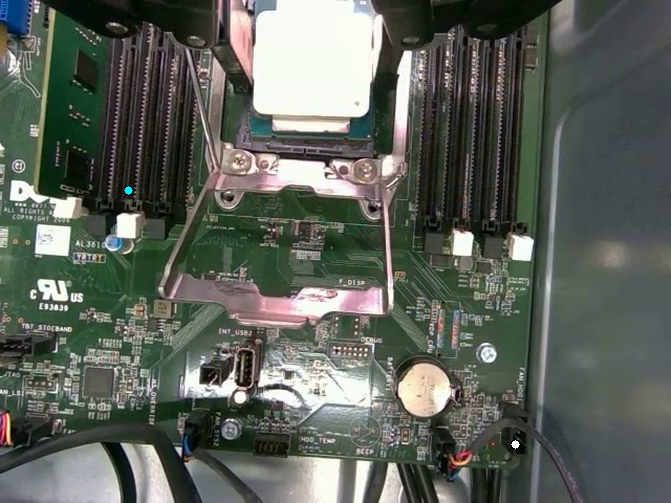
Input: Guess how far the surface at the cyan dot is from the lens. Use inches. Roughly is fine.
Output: 6 inches
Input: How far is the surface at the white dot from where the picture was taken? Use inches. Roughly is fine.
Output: 6 inches
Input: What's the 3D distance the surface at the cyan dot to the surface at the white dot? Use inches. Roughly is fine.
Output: 7 inches
